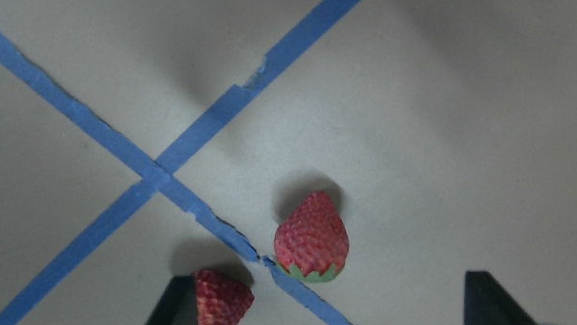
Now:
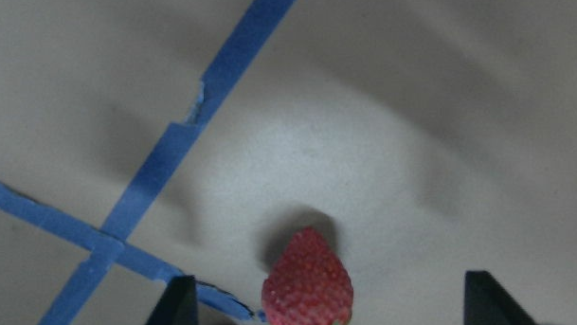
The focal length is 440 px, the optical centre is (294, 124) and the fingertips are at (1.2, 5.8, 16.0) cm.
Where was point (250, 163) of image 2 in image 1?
[286, 130]
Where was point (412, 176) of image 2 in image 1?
[413, 165]
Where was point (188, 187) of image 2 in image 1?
[233, 139]
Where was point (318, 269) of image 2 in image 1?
[326, 222]
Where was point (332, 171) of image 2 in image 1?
[348, 149]
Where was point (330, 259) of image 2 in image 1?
[335, 217]
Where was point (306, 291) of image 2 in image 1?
[314, 236]
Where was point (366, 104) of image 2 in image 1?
[389, 98]
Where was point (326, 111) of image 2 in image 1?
[356, 98]
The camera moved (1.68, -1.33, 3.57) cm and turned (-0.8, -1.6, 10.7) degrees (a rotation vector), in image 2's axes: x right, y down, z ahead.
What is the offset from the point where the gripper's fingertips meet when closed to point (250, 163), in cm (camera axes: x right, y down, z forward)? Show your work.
Same point in image 1: (286, 130)
Lens distortion: small
With the camera's turn undone = (286, 130) rotated by (0.8, 1.6, -10.7) degrees = (299, 124)
Parallax in x = 299 - 250 = 49 px
Pixels from centre = 299 - 294 = 5 px
Depth = (focal length × move right - pixels from centre × move ahead) / parallax = (440 × 1.68 - 5 × 3.57) / 49 = (739.2 - 17.85) / 49 = 721.35 / 49 = 14.7 cm
Right of the camera = (x - centre x) × depth / focal length = (250 - 294) × 14.7 / 440 = -1.5 cm
Down from the camera = (y - centre y) × depth / focal length = (163 - 124) × 14.7 / 440 = 1.3 cm
Offset = (right, down, depth) - fingertips = (-1.5, 1.3, 14.7) - (1.2, 5.8, 16.0) = (-2.7, -4.5, -1.3) cm
Between the fingers? no
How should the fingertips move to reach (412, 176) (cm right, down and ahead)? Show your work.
Same point in image 1: (413, 165)
Lens distortion: small
With the camera's turn undone = (413, 165) rotated by (0.8, 1.6, -10.7) degrees = (431, 135)
Parallax in y = 135 - 176 = -41 px
Pixels from centre = 135 - 124 = 11 px
Depth = (focal length × move down - pixels from centre × move ahead) / parallax = (440 × (-1.33) - 11 × 3.57) / (-41) = (-585.2 - 39.27) / (-41) = -624.47 / (-41) = 15.2 cm
Right of the camera = (x - centre x) × depth / focal length = (412 - 294) × 15.2 / 440 = 4.1 cm
Down from the camera = (y - centre y) × depth / focal length = (176 - 124) × 15.2 / 440 = 1.8 cm
Offset = (right, down, depth) - fingertips = (4.1, 1.8, 15.2) - (1.2, 5.8, 16.0) = (2.9, -4.0, -0.8) cm
Between the fingers? no
